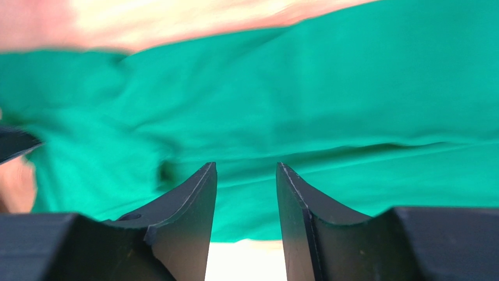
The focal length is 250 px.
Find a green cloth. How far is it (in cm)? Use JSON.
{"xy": [351, 95], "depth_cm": 21.4}
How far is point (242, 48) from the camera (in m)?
0.221
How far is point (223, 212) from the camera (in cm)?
26.2
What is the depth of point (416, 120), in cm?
21.0
